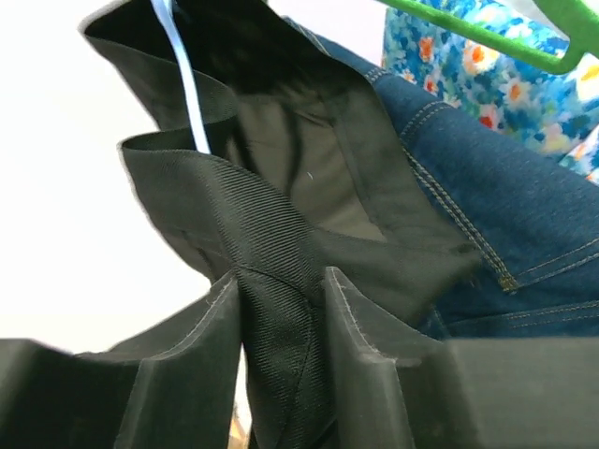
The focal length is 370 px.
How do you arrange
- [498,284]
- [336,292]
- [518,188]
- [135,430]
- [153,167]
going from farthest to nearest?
1. [498,284]
2. [518,188]
3. [153,167]
4. [336,292]
5. [135,430]

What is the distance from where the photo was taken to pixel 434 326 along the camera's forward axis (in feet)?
1.01

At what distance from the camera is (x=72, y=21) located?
37.7 centimetres

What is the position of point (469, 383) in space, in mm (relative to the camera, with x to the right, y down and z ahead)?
(14, 13, 31)

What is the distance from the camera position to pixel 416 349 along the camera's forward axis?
0.224ft

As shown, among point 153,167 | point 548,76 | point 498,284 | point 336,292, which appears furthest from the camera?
point 548,76

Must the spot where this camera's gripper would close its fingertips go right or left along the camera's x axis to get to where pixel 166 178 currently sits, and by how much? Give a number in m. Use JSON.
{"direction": "left", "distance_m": 0.048}

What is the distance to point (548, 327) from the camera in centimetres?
22.8

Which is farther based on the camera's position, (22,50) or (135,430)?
(22,50)

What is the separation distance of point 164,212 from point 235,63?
0.14 metres

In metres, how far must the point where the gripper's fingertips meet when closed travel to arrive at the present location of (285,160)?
0.12

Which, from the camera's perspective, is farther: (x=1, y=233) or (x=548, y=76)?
(x=1, y=233)

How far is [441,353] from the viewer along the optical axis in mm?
34

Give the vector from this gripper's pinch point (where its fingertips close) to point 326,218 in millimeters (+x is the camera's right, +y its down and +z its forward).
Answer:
(22, -26, 94)

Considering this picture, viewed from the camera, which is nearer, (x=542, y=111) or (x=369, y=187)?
(x=369, y=187)

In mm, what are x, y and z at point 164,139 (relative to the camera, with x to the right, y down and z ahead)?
(-63, -41, 168)

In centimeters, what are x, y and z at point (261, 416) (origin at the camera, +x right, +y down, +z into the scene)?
(-1.4, 6.7, 13.0)

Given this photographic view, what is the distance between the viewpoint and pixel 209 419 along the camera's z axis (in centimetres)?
8.5

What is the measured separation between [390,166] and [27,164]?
0.43 m

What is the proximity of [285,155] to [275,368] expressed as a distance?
0.16 m

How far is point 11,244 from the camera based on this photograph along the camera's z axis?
0.48 m

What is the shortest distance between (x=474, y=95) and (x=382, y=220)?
20.3 centimetres

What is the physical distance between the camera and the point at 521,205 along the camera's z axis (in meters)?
0.22

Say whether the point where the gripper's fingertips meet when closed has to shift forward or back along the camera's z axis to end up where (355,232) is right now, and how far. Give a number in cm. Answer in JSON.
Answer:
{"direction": "forward", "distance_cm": 8.9}

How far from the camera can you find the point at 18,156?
0.42 metres

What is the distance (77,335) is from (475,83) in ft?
2.31
